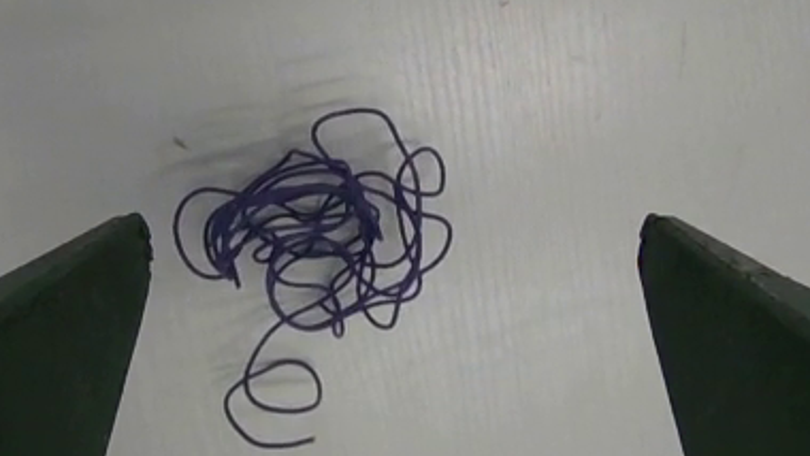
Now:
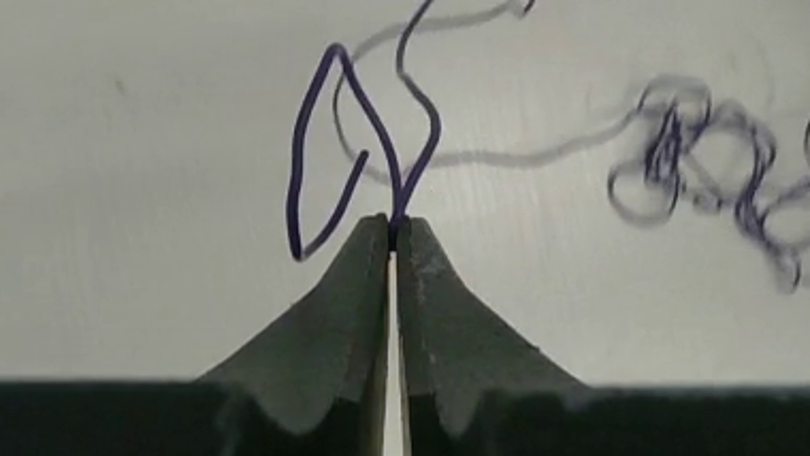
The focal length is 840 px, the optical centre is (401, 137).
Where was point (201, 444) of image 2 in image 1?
on the gripper
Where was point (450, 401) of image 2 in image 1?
on the gripper
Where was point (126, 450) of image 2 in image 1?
on the gripper
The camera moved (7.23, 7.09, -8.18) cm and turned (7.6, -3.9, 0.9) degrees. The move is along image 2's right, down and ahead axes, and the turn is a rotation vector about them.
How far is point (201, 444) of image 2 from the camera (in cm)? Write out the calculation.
Match in image 1: it moves with the camera, so can't triangulate
Depth by eye ≈ 3.2 cm
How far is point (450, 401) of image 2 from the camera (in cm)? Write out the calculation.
Match in image 1: it moves with the camera, so can't triangulate
Depth by eye ≈ 6.8 cm
